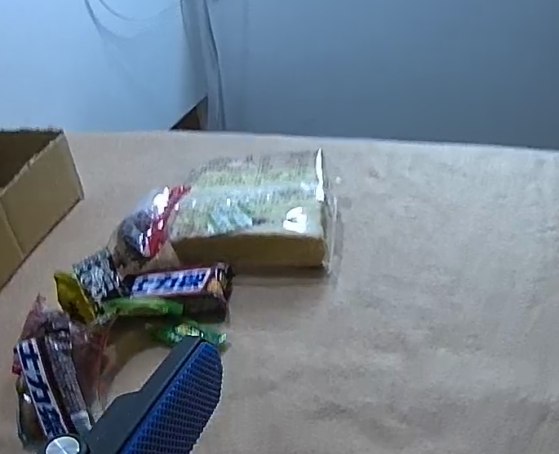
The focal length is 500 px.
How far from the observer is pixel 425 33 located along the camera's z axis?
2.466 ft

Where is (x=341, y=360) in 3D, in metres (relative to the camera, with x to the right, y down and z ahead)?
(0.031, 0.071, 0.260)

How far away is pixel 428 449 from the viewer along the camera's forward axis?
20.6cm

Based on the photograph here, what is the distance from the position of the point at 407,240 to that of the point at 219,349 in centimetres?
14.5

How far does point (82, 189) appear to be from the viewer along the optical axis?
17.66 inches

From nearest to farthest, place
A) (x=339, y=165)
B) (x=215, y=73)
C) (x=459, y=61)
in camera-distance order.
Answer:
(x=339, y=165) → (x=459, y=61) → (x=215, y=73)

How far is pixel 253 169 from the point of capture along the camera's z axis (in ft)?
1.157

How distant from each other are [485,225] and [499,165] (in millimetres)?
86

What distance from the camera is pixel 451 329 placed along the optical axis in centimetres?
26.3

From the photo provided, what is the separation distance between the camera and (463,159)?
1.325ft

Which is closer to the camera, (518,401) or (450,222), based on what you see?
(518,401)

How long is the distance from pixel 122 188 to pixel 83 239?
7.3 centimetres

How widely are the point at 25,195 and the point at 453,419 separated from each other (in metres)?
0.347

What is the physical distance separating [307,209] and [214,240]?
0.207ft

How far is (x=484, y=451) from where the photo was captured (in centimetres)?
19.8

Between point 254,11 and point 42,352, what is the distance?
75.1 cm

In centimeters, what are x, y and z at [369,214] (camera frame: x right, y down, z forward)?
(6.5, -0.9, 36.2)

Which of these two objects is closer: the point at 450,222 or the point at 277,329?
the point at 277,329

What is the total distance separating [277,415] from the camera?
0.238m

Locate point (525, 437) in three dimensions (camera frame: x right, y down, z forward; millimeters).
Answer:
(107, 100, 198)

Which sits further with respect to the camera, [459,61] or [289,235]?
[459,61]

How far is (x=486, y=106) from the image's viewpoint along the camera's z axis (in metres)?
0.783

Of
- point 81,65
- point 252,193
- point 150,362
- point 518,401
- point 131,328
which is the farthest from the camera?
point 81,65
